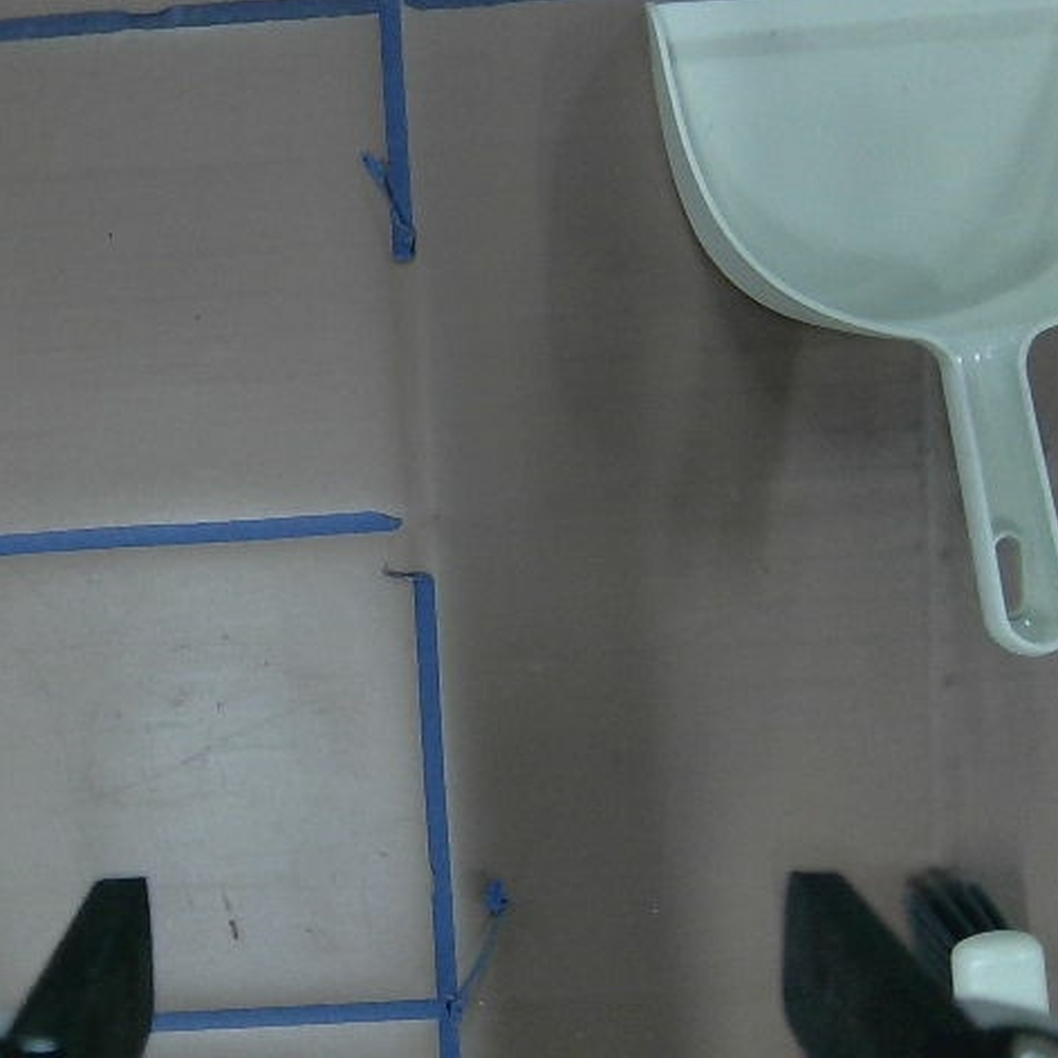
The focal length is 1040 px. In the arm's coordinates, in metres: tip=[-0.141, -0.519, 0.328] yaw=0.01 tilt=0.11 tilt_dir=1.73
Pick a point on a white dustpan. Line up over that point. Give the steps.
White dustpan: pixel (891, 151)
Going straight down, the gripper lands at: (440, 638)
Offset right in the picture ≈ 0.213 m
Offset up in the picture ≈ 0.222 m
Picture right, in the arm's axes = (cos(yaw), sin(yaw)) = (cos(0.01), sin(0.01)) = (1.000, 0.010)
Picture up, in the arm's axes = (-sin(yaw), cos(yaw)) = (-0.010, 1.000)
Move = offset right × picture right + offset up × picture up = 0.213 × (1.000, 0.010) + 0.222 × (-0.010, 1.000) = (0.211, 0.224) m
New position = tip + move = (-0.141, -0.519) + (0.211, 0.224) = (0.070, -0.295) m
Length of the move = √(0.211² + 0.224²) = 0.308 m
Lined up already (within 0.02 m)? 0.308 ≥ 0.02, so no
